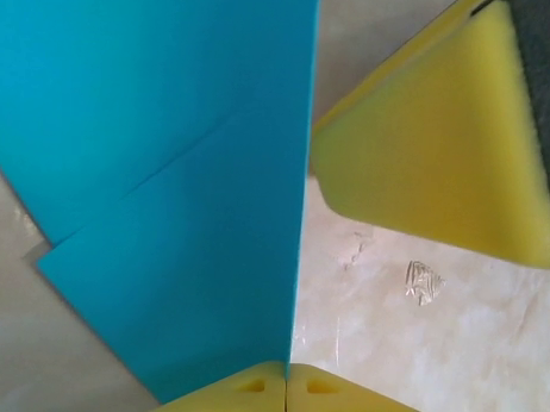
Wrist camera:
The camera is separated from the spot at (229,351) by 0.090 m.
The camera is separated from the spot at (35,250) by 0.085 m.
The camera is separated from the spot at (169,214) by 0.085 m.
